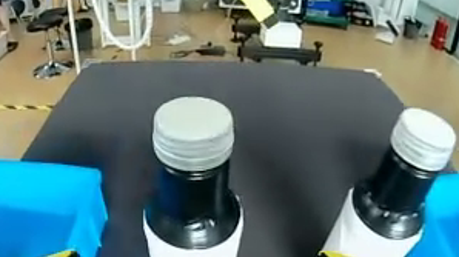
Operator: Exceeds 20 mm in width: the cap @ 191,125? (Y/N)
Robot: Y
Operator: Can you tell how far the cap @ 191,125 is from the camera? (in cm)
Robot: Somewhere near 15.0 cm.
